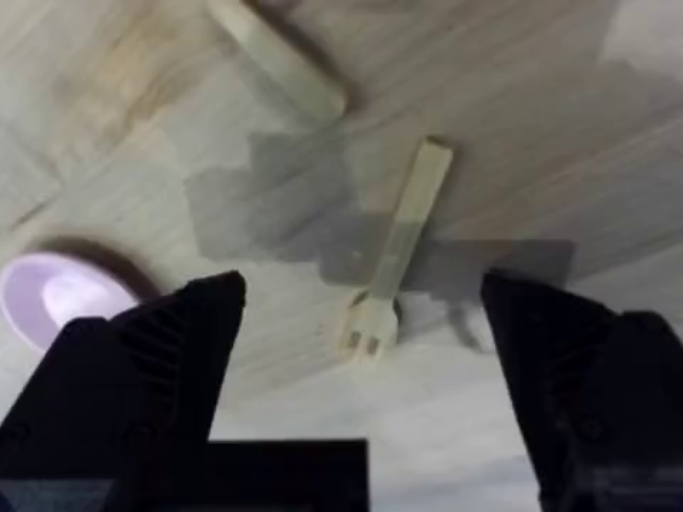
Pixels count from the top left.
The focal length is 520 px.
**Camera-to-point 682,101 range?
a. 15.5 centimetres b. 8.1 centimetres**
a

**Need the closer of the wooden spoon @ 276,64 and the wooden fork @ 394,245 to the camera.
a. the wooden fork b. the wooden spoon**
b

**Which is nearer to the camera, would you say: point 436,349 or point 574,91?
a. point 436,349 b. point 574,91**
b

**Determine whether point 541,39 is located at a distance greater than 20 centimetres from the camera.
a. No b. Yes**
a

